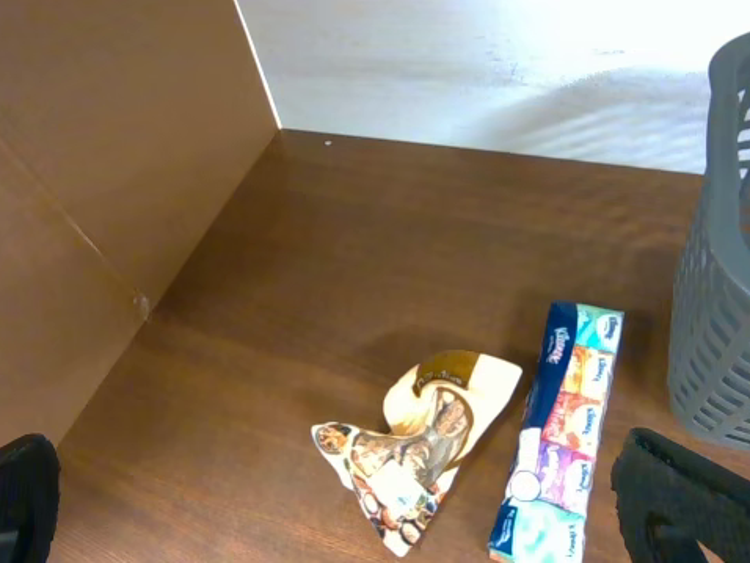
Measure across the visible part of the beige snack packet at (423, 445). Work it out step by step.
Actual size ≈ 19.7 cm
Edge pixels: (355, 493), (518, 381)
Size in the image = √((518 - 355)² + (493 - 381)²) = 198 px
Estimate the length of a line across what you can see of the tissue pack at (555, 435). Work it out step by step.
Actual size ≈ 6.8 cm
Edge pixels: (521, 429), (598, 443)
Size in the image = √((598 - 521)² + (443 - 429)²) = 78 px
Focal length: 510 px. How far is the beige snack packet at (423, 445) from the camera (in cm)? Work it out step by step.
Distance = focal length · actual size / size in the image = 510 · 19.7 / 198 = 50.7 cm
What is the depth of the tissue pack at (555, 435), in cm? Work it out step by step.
Distance = focal length · actual size / size in the image = 510 · 6.8 / 78 = 44.5 cm
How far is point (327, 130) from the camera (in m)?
0.893
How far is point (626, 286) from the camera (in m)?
0.609
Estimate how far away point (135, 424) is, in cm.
62.1
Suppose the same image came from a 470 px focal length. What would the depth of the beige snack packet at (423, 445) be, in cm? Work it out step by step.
Distance = focal length · actual size / size in the image = 470 · 19.7 / 198 = 46.8 cm
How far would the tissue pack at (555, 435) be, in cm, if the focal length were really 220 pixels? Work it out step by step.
Distance = focal length · actual size / size in the image = 220 · 6.8 / 78 = 19.2 cm
